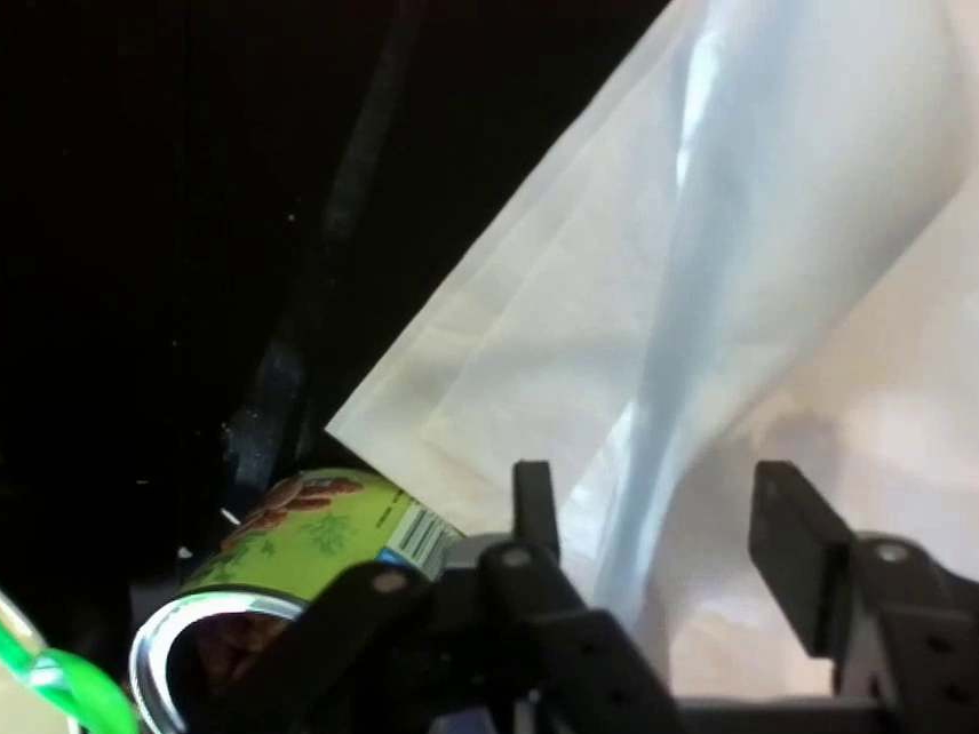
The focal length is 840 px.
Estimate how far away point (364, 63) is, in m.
0.20
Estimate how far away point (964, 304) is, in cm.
18.8
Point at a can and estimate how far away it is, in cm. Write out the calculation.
Position in the image: (336, 518)
Edge pixels: (129, 676), (410, 496)
Size in pixels = sqrt((410 - 129)^2 + (676 - 496)^2) = 334 px
True size: about 9.2 cm
Depth = focal length * true size / size in pixels = 840 * 9.2 / 334 = 23.1 cm
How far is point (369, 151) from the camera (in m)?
0.21
